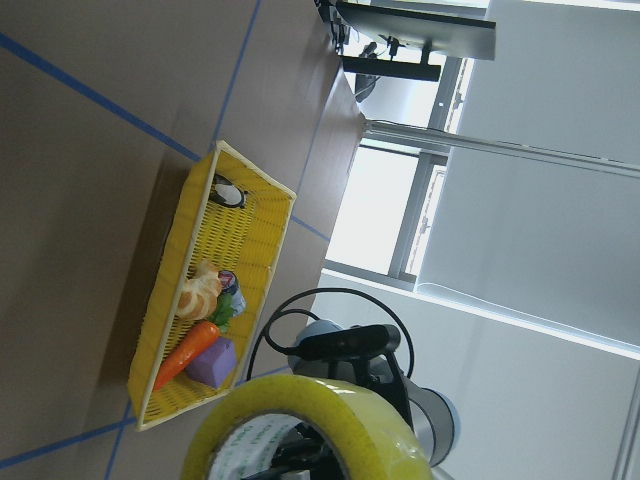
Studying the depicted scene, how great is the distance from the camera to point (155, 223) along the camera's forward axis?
62.3 cm

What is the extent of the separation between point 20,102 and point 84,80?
7.4 centimetres

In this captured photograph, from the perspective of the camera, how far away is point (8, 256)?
431 millimetres

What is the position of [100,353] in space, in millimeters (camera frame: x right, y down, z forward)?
(-277, 141, 585)

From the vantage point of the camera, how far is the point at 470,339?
95.35 inches

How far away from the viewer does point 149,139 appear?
0.573 meters

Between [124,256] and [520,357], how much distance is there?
7.353 ft

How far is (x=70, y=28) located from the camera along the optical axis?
43.3 centimetres

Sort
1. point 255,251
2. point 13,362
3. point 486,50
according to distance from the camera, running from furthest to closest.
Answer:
point 486,50 → point 255,251 → point 13,362

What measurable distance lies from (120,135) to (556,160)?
4.028 ft

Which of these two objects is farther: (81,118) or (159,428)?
(159,428)

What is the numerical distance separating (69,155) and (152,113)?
0.129 meters

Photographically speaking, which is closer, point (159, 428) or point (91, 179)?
point (91, 179)

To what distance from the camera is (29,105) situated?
414 millimetres

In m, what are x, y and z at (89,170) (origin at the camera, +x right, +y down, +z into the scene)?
(-0.247, -0.077, 0.496)

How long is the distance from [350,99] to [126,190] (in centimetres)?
85.9

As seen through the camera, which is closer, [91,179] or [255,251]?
[91,179]

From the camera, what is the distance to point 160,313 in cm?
61.4

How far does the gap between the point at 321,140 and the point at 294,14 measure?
34.8 cm

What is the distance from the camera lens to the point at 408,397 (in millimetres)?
378

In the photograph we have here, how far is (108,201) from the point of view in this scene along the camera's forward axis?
1.752 ft

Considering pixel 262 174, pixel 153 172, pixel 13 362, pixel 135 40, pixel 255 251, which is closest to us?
pixel 13 362

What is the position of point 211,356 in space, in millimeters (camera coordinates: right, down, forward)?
(-177, 187, 756)
